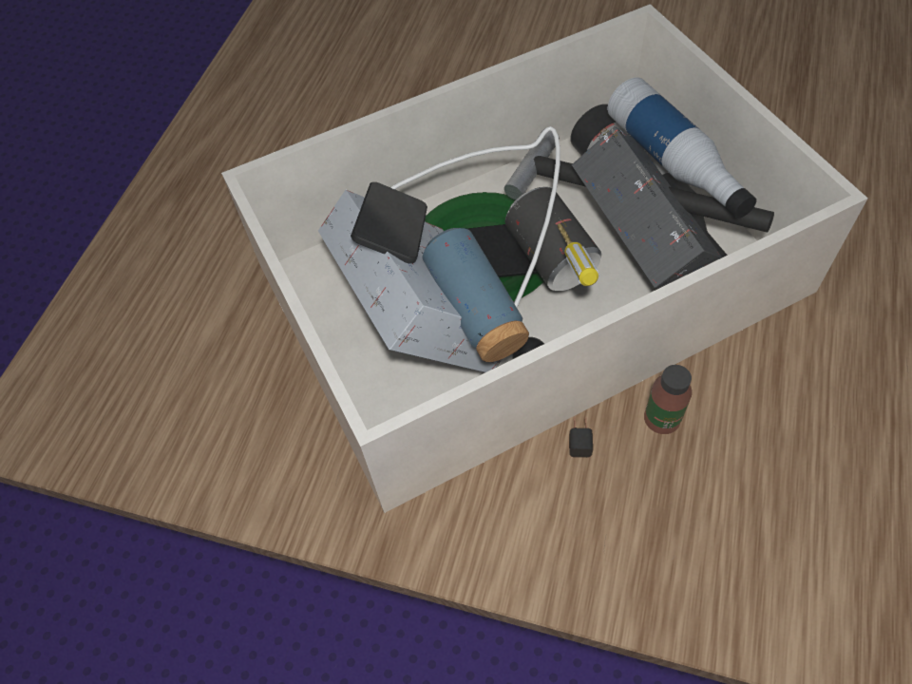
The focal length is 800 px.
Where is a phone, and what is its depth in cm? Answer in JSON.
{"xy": [390, 222], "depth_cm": 87.4}
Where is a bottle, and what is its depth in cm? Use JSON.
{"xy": [676, 143], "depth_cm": 94.4}
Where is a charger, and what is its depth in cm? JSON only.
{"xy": [580, 441], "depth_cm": 88.2}
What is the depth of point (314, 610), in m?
1.485
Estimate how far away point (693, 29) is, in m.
1.290
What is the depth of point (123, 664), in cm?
145.1
